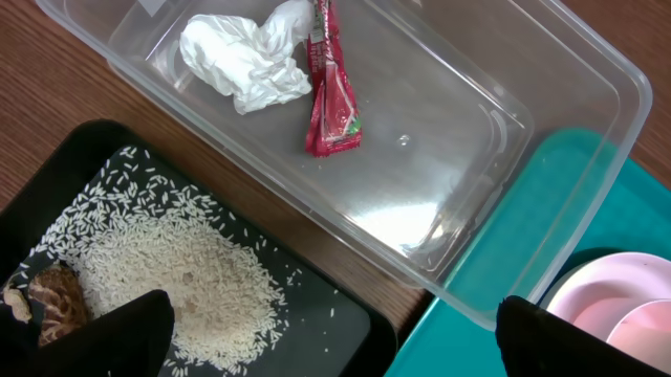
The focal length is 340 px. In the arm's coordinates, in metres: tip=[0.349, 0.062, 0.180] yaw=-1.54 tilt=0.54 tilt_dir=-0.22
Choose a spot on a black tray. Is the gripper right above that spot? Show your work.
Black tray: at (63, 178)
Going straight down, the gripper lands at: (301, 246)
Offset right in the image ~ -0.168 m
Offset up in the image ~ 0.050 m
Image right, in the arm's axes = (cos(yaw), sin(yaw)) = (cos(-1.54), sin(-1.54)) = (0.031, -1.000)
Image up, in the arm's axes = (-sin(yaw), cos(yaw)) = (1.000, 0.031)
Move = offset right * image right + offset up * image up = -0.168 * (0.031, -1.000) + 0.050 * (1.000, 0.031) = (0.045, 0.170) m
Goal = tip + move = (0.349, 0.062) + (0.045, 0.170) = (0.394, 0.232) m
Distance to move = sqrt(0.045**2 + 0.170**2) = 0.176 m
Lined up (within 0.02 m)? 0.176 >= 0.02, so no
